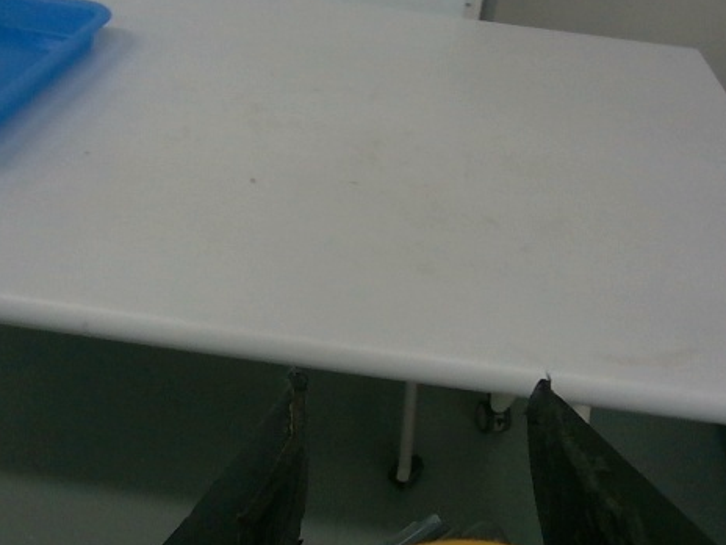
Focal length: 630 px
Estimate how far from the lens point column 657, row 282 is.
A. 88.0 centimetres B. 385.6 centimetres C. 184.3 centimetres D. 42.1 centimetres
D
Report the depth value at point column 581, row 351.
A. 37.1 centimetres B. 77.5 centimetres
A
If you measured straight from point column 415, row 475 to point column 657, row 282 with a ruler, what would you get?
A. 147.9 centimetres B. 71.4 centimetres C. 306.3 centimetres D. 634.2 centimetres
B
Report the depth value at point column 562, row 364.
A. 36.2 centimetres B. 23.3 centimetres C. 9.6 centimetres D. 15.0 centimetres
A
